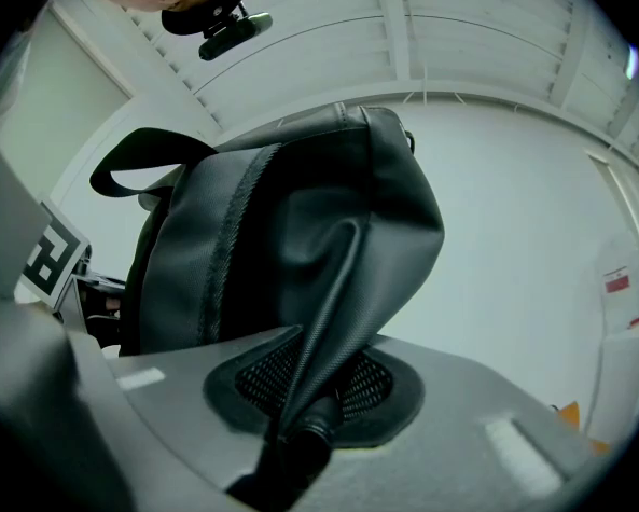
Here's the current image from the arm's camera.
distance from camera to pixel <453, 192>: 60 cm.
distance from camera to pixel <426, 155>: 70 cm.
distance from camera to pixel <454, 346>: 42 cm.
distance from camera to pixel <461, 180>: 60 cm.
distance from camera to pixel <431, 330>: 47 cm.
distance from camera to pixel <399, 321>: 52 cm.
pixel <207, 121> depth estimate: 118 cm.
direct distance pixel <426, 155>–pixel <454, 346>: 91 cm.
